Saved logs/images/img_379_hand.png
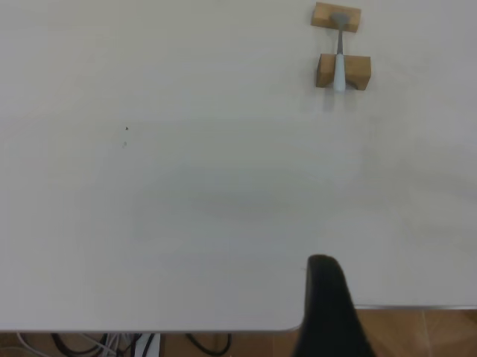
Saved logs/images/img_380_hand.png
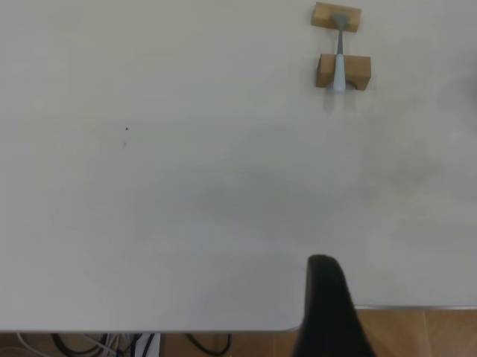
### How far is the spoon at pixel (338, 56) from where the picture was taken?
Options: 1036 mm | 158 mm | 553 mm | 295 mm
553 mm

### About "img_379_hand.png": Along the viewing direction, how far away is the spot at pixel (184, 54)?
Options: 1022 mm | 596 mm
596 mm

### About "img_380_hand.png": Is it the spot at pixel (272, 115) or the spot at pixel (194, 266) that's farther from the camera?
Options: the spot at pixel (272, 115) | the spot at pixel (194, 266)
the spot at pixel (272, 115)

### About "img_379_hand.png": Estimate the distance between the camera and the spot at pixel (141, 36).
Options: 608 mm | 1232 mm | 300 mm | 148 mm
608 mm

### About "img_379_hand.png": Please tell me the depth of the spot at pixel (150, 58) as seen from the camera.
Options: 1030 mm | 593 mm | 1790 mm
593 mm

